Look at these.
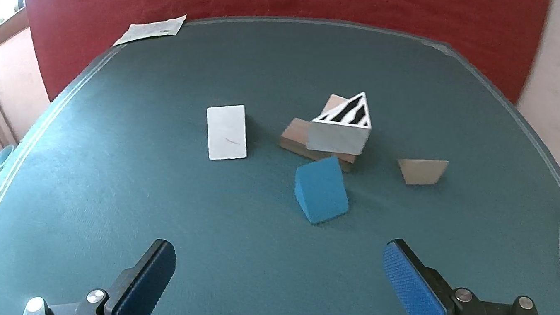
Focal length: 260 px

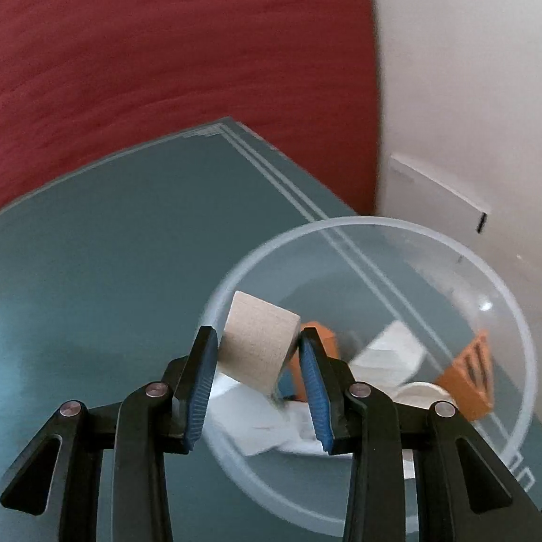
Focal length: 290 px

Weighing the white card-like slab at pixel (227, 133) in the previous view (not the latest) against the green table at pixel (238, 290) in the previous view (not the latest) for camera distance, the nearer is the green table.
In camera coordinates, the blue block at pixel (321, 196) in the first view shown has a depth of 0.181 m.
